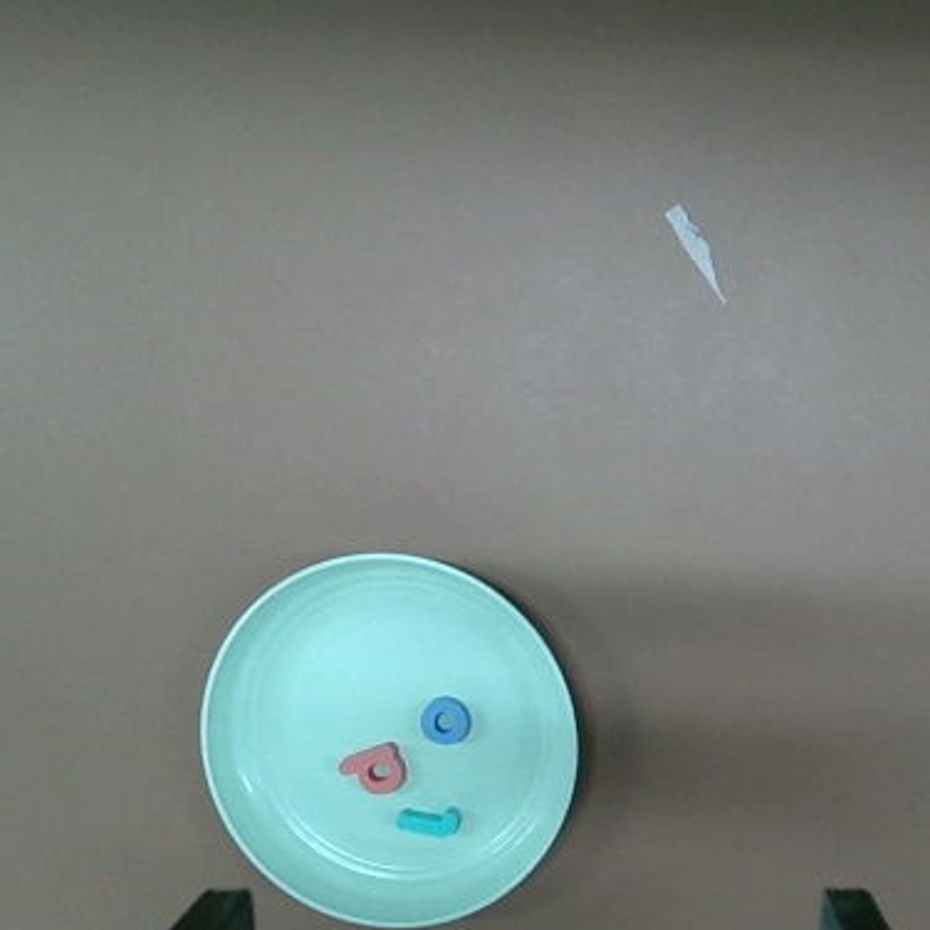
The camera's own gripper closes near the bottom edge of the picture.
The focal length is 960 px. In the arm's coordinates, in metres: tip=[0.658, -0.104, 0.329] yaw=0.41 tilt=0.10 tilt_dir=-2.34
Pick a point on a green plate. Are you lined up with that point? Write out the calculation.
Green plate: at (332, 666)
Going straight down, the gripper lands at: (641, 584)
Error right in the image ≈ -0.167 m
Error up in the image ≈ -0.042 m
Image right, in the arm's axes = (cos(yaw), sin(yaw)) = (cos(0.41), sin(0.41)) = (0.917, 0.399)
Image up, in the arm's axes = (-sin(yaw), cos(yaw)) = (-0.399, 0.917)
Move = error right × image right + error up × image up = -0.167 × (0.917, 0.399) + (-0.042) × (-0.399, 0.917) = (-0.136, -0.105) m
Target = tip + move = (0.658, -0.104) + (-0.136, -0.105) = (0.522, -0.209) m
Length of the move = √((-0.136)² + (-0.105)²) = 0.172 m
Lined up (within 0.02 m)? 0.172 ≥ 0.02, so no
